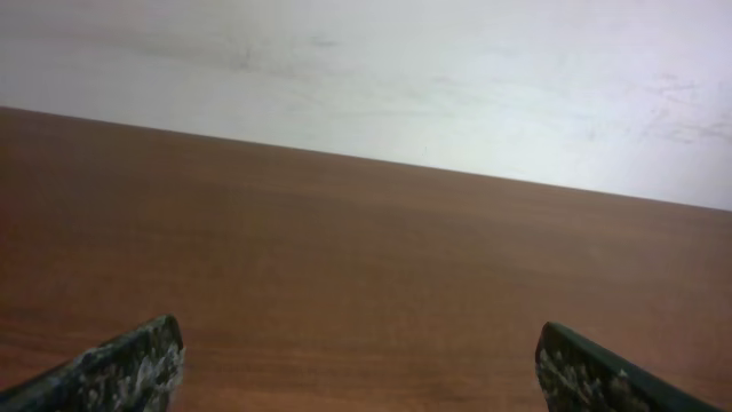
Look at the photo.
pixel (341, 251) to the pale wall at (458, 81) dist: 0.34m
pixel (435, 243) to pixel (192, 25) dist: 0.46m
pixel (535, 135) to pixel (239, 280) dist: 0.52m
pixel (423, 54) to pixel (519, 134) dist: 0.21m
